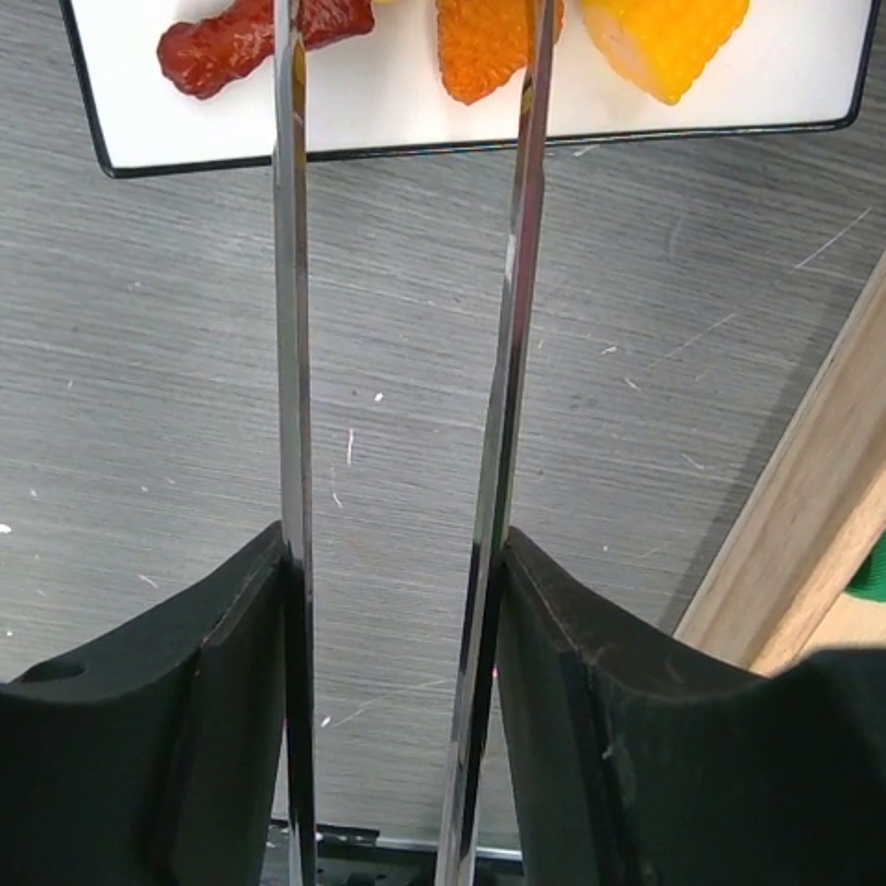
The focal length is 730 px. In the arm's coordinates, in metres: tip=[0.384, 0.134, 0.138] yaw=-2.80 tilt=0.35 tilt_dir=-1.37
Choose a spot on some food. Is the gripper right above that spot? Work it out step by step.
Food: at (207, 54)
Where the gripper would land: (382, 325)
Offset right in the image ≈ -0.044 m
Offset up in the image ≈ 0.087 m
Image right, in the arm's axes = (cos(yaw), sin(yaw)) = (cos(-2.80), sin(-2.80)) = (-0.942, -0.335)
Image up, in the arm's axes = (-sin(yaw), cos(yaw)) = (0.335, -0.942)
Move = offset right × image right + offset up × image up = -0.044 × (-0.942, -0.335) + 0.087 × (0.335, -0.942) = (0.071, -0.067) m
Goal = tip + move = (0.384, 0.134) + (0.071, -0.067) = (0.455, 0.067) m
Length of the move = √(0.071² + (-0.067)²) = 0.098 m
Lined up (within 0.02 m)? 0.098 ≥ 0.02, so no
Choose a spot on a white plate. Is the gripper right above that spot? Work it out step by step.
White plate: at (790, 69)
Where the gripper would land: (382, 325)
Offset right in the image ≈ 0.113 m
Offset up in the image ≈ 0.082 m
Image right, in the arm's axes = (cos(yaw), sin(yaw)) = (cos(-2.80), sin(-2.80)) = (-0.942, -0.335)
Image up, in the arm's axes = (-sin(yaw), cos(yaw)) = (0.335, -0.942)
Move = offset right × image right + offset up × image up = 0.113 × (-0.942, -0.335) + 0.082 × (0.335, -0.942) = (-0.079, -0.115) m
Goal = tip + move = (0.384, 0.134) + (-0.079, -0.115) = (0.305, 0.019) m
Length of the move = √((-0.079)² + (-0.115)²) = 0.140 m
Lined up (within 0.02 m)? 0.140 ≥ 0.02, so no
